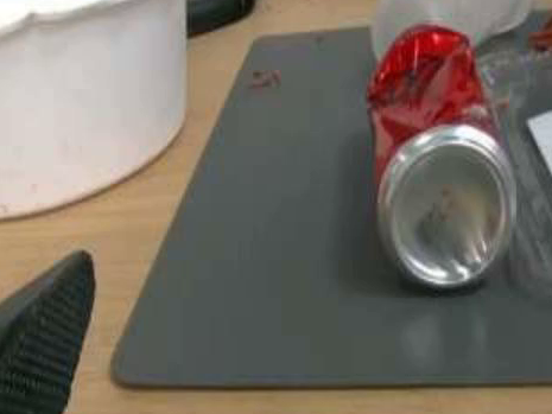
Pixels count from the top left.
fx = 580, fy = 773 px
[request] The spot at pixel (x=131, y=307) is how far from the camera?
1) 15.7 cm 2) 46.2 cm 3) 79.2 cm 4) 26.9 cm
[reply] 4
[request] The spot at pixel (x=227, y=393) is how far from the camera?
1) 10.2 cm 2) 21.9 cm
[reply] 2
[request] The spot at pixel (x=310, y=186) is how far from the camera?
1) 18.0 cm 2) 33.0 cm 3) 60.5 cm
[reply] 2
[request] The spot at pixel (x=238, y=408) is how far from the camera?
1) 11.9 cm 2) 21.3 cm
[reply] 2
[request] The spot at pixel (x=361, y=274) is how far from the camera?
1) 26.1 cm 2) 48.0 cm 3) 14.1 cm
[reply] 1
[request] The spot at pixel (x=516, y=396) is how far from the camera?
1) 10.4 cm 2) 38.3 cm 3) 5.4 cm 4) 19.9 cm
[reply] 4
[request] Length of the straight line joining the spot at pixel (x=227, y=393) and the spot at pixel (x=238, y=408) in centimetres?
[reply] 0.8 cm
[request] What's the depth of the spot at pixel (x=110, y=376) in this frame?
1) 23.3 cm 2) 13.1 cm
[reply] 1
